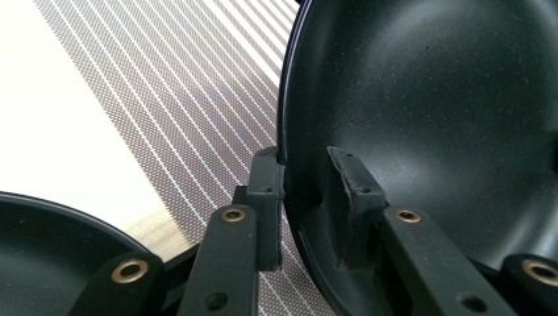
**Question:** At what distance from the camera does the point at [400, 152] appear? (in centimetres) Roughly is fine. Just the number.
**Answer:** 14

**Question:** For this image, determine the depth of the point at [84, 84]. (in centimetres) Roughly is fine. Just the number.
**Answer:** 20

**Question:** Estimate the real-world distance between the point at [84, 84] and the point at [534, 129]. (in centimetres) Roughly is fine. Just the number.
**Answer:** 29

